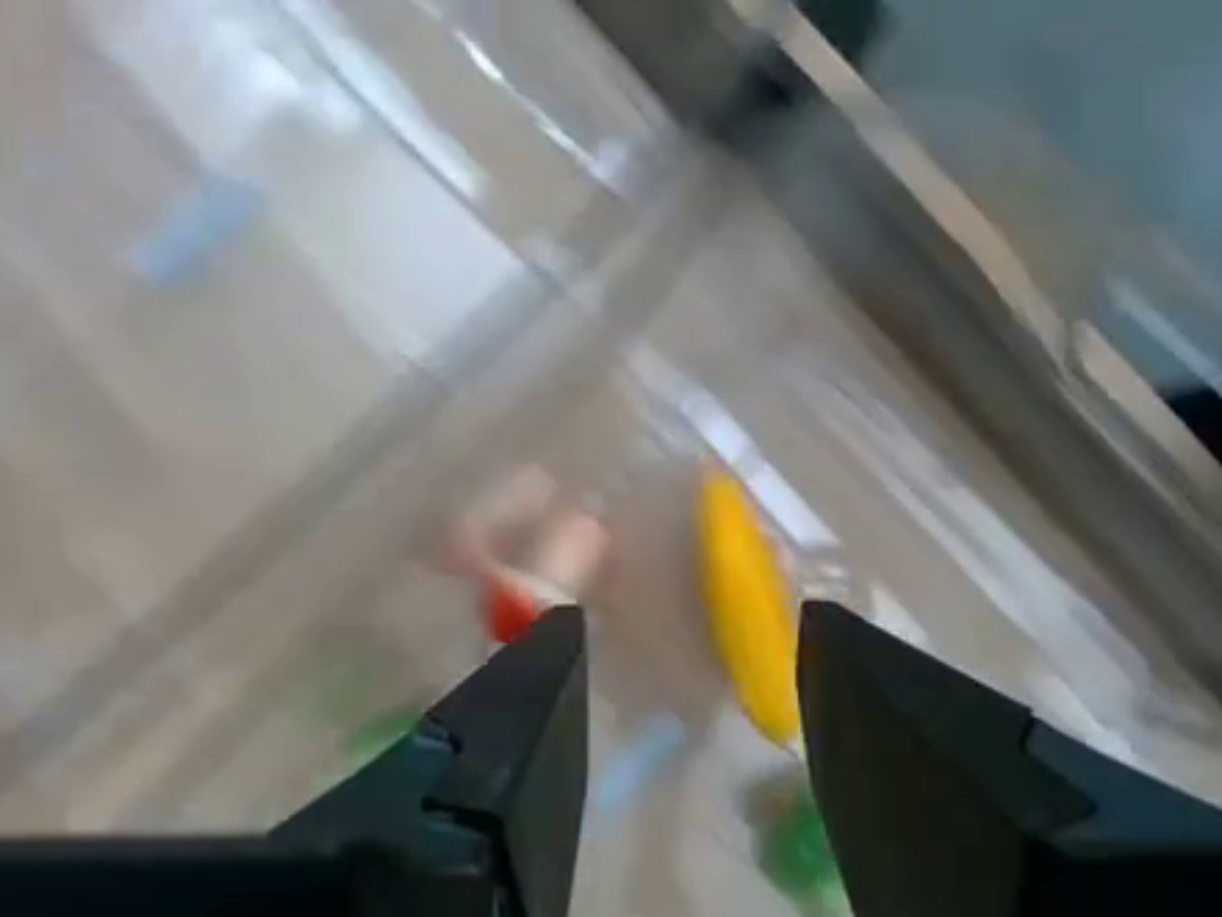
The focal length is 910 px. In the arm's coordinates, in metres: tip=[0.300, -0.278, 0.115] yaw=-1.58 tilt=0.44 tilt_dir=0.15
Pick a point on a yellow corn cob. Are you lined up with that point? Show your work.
Yellow corn cob: at (744, 580)
Spot straight below the gripper: (675, 609)
Gap right in the image ~ 0.016 m
Gap up in the image ~ 0.007 m
Image right, in the arm's axes = (cos(yaw), sin(yaw)) = (cos(-1.58), sin(-1.58)) = (-0.009, -1.000)
Image up, in the arm's axes = (-sin(yaw), cos(yaw)) = (1.000, -0.009)
Move = gap right * image right + gap up * image up = 0.016 * (-0.009, -1.000) + 0.007 * (1.000, -0.009) = (0.007, -0.016) m
New position = tip + move = (0.300, -0.278) + (0.007, -0.016) = (0.307, -0.294) m
Length of the move = sqrt(0.007**2 + (-0.016)**2) = 0.017 m
Lined up (within 0.02 m)? 0.017 < 0.02, so yes
